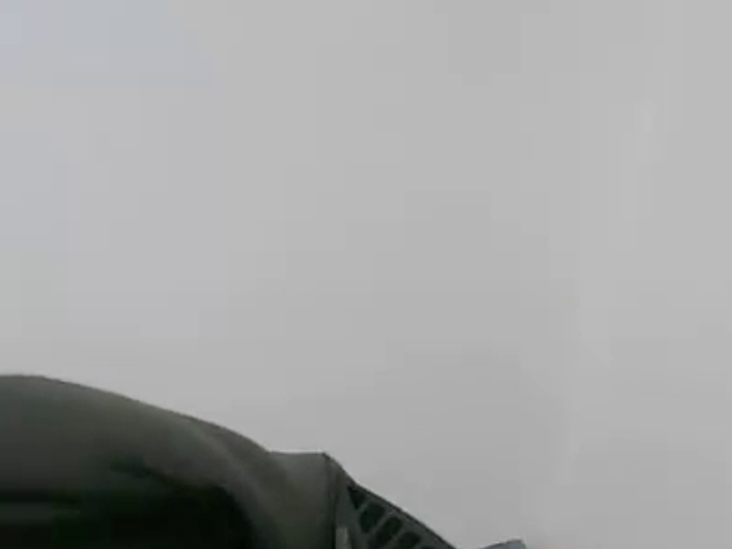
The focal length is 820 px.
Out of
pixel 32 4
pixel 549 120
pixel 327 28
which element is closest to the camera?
pixel 32 4

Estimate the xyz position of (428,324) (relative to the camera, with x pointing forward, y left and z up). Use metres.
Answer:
(0.631, -0.048, -0.038)

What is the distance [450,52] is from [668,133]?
0.540 feet

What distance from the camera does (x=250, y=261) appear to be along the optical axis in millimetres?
557

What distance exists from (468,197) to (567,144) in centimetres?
9.1

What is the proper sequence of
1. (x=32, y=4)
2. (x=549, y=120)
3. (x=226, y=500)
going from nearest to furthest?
(x=226, y=500) → (x=32, y=4) → (x=549, y=120)

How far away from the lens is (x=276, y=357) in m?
0.58

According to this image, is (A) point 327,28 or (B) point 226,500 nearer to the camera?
(B) point 226,500

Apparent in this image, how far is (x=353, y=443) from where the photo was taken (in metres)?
0.63

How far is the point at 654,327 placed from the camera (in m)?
0.61

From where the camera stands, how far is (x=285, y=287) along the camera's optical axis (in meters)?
0.57

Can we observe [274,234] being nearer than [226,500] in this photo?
No

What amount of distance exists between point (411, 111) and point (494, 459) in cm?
30.9

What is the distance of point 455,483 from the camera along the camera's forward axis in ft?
2.27

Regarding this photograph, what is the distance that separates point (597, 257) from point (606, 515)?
0.21 meters

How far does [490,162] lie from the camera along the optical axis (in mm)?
612

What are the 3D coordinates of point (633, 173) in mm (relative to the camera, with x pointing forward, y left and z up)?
(622, -198, 74)

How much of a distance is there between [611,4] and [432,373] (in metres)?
0.30

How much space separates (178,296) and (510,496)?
360mm

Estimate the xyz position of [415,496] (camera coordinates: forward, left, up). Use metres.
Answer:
(0.678, -0.041, -0.185)

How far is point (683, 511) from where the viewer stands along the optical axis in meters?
0.60

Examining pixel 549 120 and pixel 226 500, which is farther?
pixel 549 120

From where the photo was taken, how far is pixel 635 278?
62.6 cm
